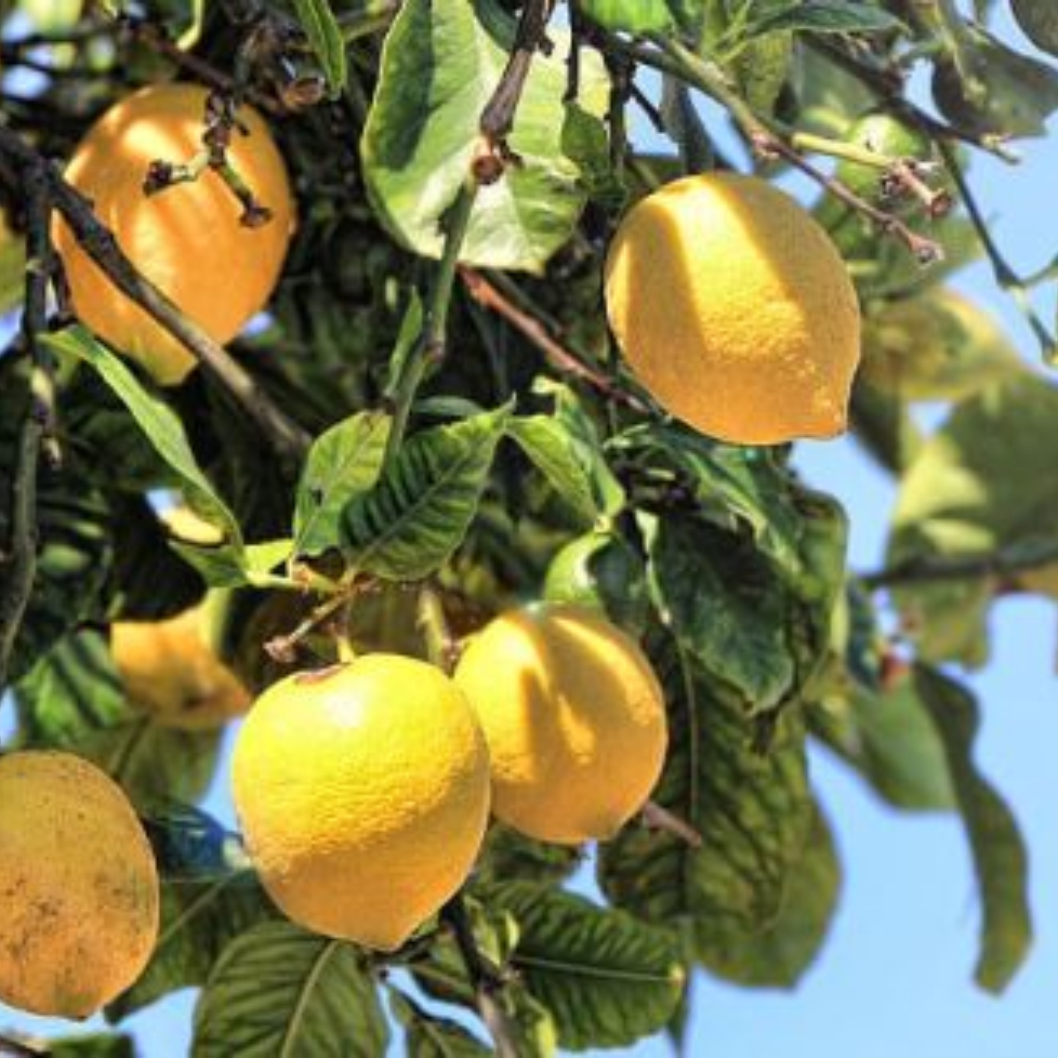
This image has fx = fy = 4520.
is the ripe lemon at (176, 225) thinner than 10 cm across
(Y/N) Y
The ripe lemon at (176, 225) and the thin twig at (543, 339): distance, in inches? 3.9 in
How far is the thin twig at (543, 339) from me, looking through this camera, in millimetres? 1152 mm
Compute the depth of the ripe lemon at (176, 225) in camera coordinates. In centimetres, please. 111.7 cm
